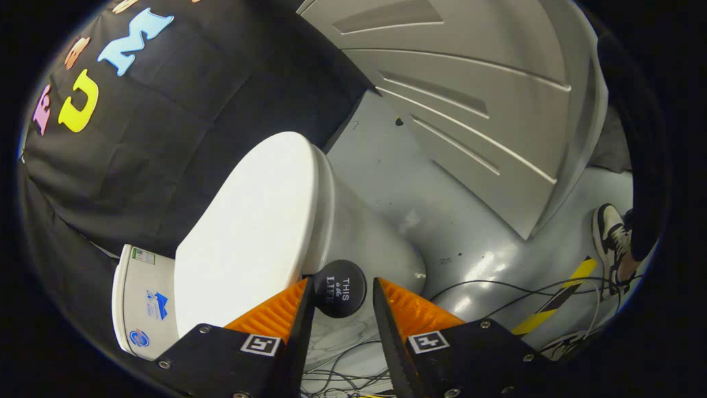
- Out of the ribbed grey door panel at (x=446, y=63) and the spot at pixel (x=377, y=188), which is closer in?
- Of the ribbed grey door panel at (x=446, y=63) and the spot at pixel (x=377, y=188), the one in front from the camera's view is the ribbed grey door panel at (x=446, y=63).
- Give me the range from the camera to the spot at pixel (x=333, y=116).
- From the lens, the spot at pixel (x=333, y=116) is about 108.0 cm away.
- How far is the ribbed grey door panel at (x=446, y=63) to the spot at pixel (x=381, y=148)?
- The distance of the ribbed grey door panel at (x=446, y=63) from the spot at pixel (x=381, y=148) is about 61.1 cm.
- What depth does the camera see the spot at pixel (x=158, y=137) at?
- The distance from the camera to the spot at pixel (x=158, y=137) is 63.0 cm.
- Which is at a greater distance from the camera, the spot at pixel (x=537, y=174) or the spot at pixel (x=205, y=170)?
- Between the spot at pixel (x=537, y=174) and the spot at pixel (x=205, y=170), the object deeper in the scene is the spot at pixel (x=205, y=170).
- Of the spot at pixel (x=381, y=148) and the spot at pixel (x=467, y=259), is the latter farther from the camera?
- no
